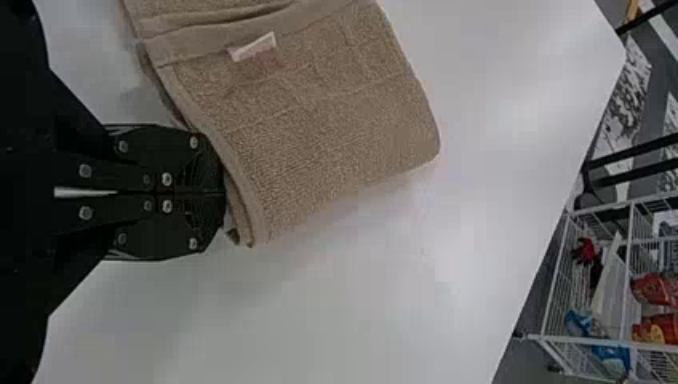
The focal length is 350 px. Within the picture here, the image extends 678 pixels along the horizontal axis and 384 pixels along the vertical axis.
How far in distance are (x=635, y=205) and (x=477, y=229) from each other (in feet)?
5.59

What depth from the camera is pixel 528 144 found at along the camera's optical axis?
0.43m

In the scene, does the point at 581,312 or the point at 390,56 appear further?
the point at 581,312

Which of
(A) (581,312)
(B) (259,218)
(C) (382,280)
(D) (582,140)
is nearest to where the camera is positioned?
(B) (259,218)

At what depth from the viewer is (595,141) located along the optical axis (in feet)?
7.81

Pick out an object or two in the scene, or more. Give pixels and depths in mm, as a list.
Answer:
- towel [319, 127]: 263 mm

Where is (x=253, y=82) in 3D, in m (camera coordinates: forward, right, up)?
(0.253, -0.066, 0.079)

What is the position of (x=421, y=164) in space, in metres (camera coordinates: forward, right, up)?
(0.308, 0.068, 0.024)

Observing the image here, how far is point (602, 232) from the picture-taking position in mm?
1861

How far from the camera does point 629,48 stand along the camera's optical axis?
3262 mm

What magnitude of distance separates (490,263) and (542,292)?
1502 mm

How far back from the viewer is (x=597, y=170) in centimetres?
219.7

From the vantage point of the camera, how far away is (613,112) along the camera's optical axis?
2.67 meters

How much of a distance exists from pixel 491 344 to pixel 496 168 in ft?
0.61

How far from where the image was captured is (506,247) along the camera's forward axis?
356 millimetres

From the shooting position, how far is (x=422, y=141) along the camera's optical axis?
12.37 inches

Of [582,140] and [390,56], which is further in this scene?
[582,140]

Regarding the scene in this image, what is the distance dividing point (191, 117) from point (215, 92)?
0.03 meters
